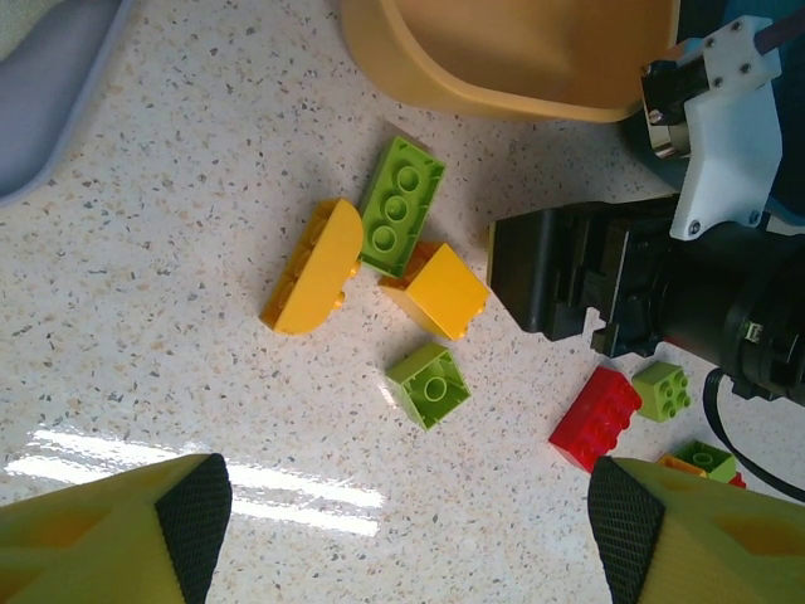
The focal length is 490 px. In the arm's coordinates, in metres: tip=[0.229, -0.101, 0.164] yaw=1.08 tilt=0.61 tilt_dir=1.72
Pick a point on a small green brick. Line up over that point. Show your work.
Small green brick: pixel (660, 384)
Spot straight below the gripper: (250, 339)
Error right in the picture ≈ 0.272 m
Error up in the picture ≈ -0.054 m
Picture right, in the arm's axes = (cos(yaw), sin(yaw)) = (cos(1.08), sin(1.08)) = (0.471, 0.882)
Picture up, in the arm's axes = (-sin(yaw), cos(yaw)) = (-0.882, 0.471)
Move = error right * picture right + error up * picture up = 0.272 * (0.471, 0.882) + (-0.054) * (-0.882, 0.471) = (0.176, 0.214) m
Target = tip + move = (0.229, -0.101) + (0.176, 0.214) = (0.405, 0.113) m
Length of the move = sqrt(0.176^2 + 0.214^2) = 0.277 m
Already lined up (within 0.02 m)? 0.277 >= 0.02, so no
